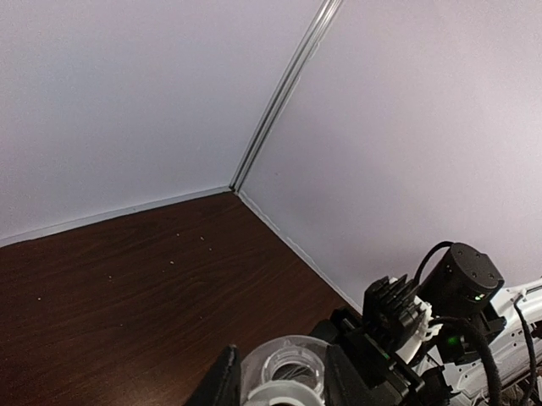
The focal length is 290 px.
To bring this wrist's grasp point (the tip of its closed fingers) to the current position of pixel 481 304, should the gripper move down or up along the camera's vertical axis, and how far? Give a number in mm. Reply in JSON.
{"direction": "down", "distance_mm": 28}

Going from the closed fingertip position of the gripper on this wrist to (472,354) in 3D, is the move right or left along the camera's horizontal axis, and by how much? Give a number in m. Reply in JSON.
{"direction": "right", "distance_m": 0.196}

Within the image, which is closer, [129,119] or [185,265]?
[129,119]

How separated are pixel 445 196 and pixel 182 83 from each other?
2.042 ft

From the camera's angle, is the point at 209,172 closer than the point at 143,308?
No

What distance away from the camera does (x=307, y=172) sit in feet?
2.545

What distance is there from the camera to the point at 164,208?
2.196 ft

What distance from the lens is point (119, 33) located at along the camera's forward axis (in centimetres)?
34.7

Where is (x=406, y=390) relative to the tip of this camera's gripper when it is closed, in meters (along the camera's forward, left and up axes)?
(0.066, -0.088, -0.073)

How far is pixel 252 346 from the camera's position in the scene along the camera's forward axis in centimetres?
49.3

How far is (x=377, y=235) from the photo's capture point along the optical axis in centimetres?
69.3

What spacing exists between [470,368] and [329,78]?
28.85 inches

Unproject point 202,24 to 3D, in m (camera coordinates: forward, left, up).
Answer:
(0.448, 0.144, 0.356)

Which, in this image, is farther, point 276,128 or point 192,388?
point 276,128

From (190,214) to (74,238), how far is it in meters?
0.300

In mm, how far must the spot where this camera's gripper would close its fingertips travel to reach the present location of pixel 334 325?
142

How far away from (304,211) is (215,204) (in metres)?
0.251

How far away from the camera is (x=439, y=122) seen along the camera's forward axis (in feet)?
1.805

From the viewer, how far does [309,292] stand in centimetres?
68.0

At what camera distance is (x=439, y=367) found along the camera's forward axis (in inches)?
17.42

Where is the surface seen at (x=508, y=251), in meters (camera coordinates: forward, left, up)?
(0.501, -0.525, -0.091)

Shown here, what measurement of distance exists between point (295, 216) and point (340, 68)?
16.97 inches

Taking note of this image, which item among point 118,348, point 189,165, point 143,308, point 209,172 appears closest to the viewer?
point 118,348

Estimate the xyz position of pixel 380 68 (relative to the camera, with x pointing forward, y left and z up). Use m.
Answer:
(0.601, -0.247, 0.345)

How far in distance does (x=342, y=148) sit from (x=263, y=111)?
0.252 meters

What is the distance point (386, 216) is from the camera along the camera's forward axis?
67.0cm

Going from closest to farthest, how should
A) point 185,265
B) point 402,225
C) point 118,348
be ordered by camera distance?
1. point 118,348
2. point 185,265
3. point 402,225
